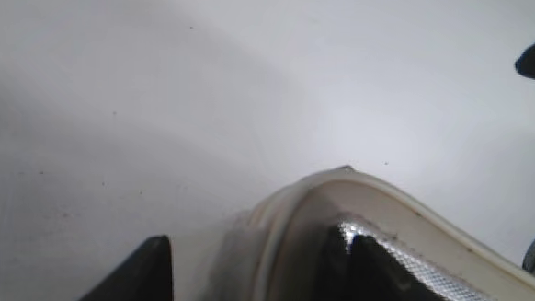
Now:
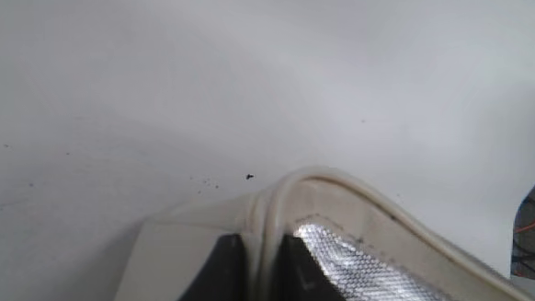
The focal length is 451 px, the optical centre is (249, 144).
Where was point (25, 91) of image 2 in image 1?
[48, 119]
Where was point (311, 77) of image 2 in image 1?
[323, 116]
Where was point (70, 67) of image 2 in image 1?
[94, 96]
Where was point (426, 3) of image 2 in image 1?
[427, 50]
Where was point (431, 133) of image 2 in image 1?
[432, 176]
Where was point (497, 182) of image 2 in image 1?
[490, 225]
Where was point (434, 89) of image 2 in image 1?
[434, 133]
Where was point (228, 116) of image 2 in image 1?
[246, 152]
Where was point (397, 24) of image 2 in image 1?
[401, 69]
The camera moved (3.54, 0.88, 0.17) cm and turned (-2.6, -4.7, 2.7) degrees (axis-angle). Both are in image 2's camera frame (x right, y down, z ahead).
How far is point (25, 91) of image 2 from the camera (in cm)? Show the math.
Match in image 1: (48, 119)
Lens distortion: small
Without the rotation = (48, 119) rotated by (2.6, 4.7, -2.7) degrees = (89, 108)
Parallax in x = 89 - 25 = 64 px
Pixels from centre = 89 - 249 = -160 px
Depth = (focal length × move right - pixels from centre × move ahead) / parallax = (451 × 3.54 - (-160) × 0.17) / 64 = (1596.54 - (-27.2)) / 64 = 1623.74 / 64 = 25.4 cm
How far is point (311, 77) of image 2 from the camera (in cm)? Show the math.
Match in image 1: (323, 116)
Lens distortion: small
Without the rotation = (323, 116) rotated by (2.6, 4.7, -2.7) degrees = (360, 90)
Parallax in x = 360 - 311 = 49 px
Pixels from centre = 360 - 249 = 111 px
Depth = (focal length × move right - pixels from centre × move ahead) / parallax = (451 × 3.54 - 111 × 0.17) / 49 = (1596.54 - 18.87) / 49 = 1577.67 / 49 = 32.2 cm
